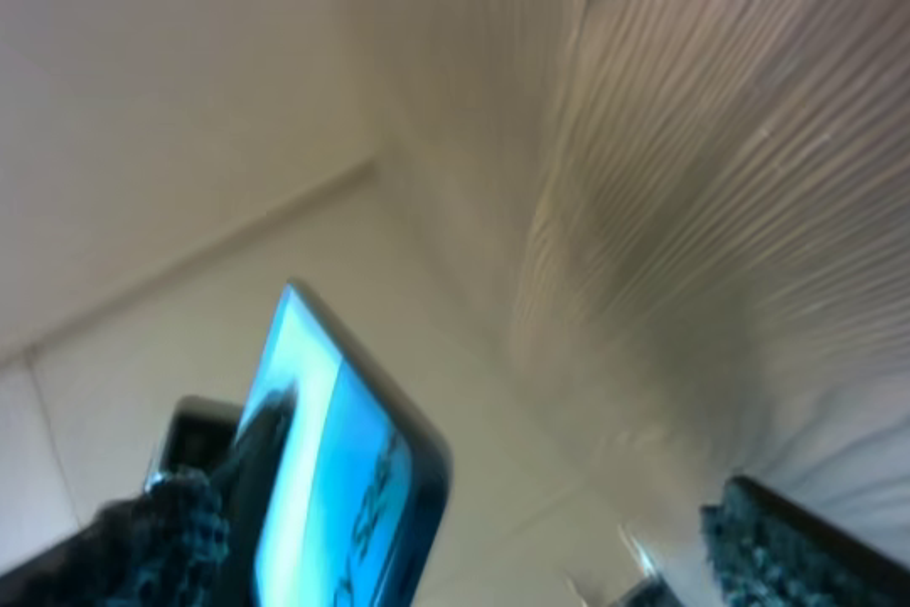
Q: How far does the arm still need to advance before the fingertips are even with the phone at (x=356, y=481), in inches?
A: Still 1.0in.
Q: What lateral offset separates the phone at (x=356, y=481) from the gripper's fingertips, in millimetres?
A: I'd say 28mm left.
